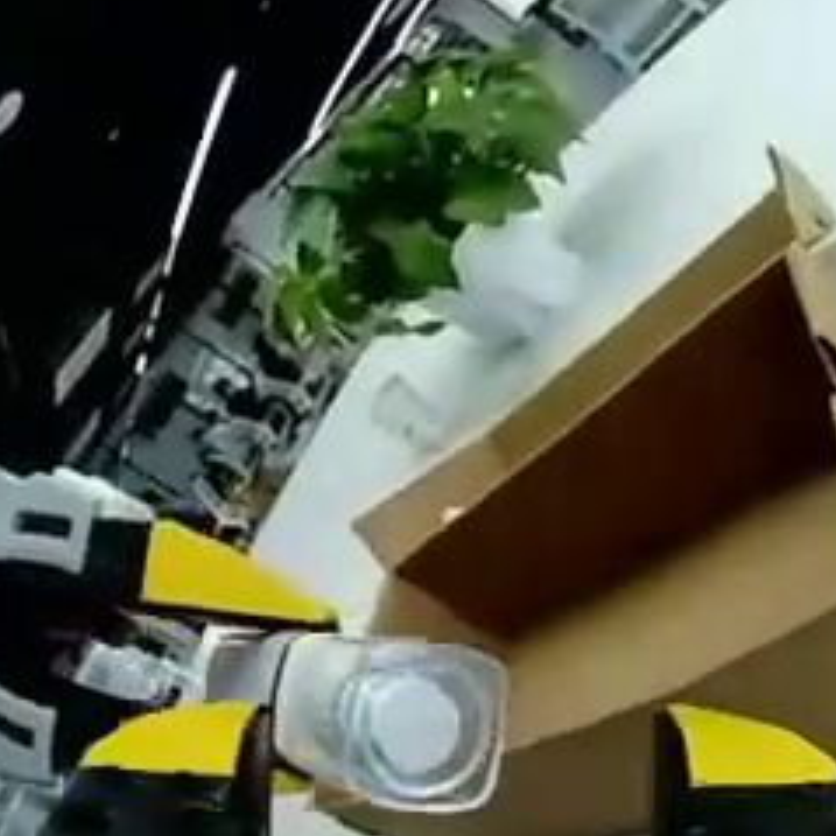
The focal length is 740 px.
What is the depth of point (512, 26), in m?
5.04
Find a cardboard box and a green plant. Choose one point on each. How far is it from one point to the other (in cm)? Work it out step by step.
Cardboard box: pixel (718, 515), depth ~ 33.7 cm
Green plant: pixel (438, 159), depth ~ 67.3 cm
Offset across the image ~ 30.3 cm
Depth offset = 67.3 - 33.7 = 33.6 cm
Total distance = sqrt(offset across the image**2 + depth offset**2) = sqrt(30.3**2 + 33.6**2) = 45.2 cm
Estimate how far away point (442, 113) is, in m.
0.66
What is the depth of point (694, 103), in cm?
78.7
